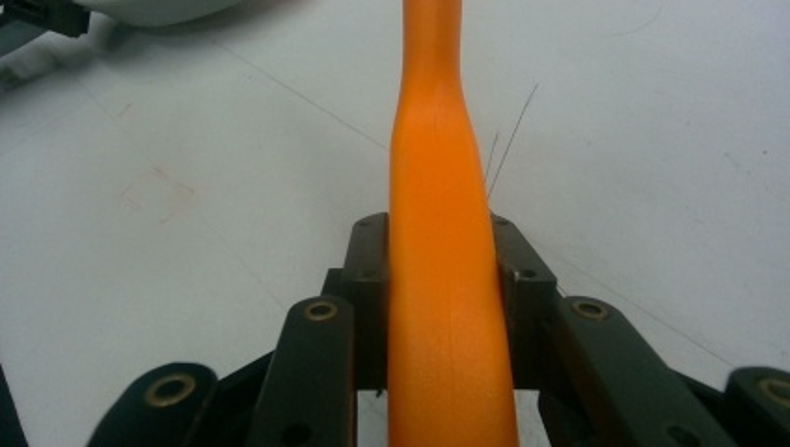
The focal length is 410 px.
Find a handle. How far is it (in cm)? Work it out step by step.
Position in the image: (438, 187)
Edge pixels: (390, 225), (491, 222)
Size in pixels = sqrt((491 - 390)^2 + (225 - 222)^2) = 101 px
Actual size ≈ 2.3 cm
Distance from the camera = focal length * actual size / size in pixels = 410 * 2.3 / 101 = 9.3 cm
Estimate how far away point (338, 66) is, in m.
0.26
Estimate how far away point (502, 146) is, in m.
0.20
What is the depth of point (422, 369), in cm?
7.4
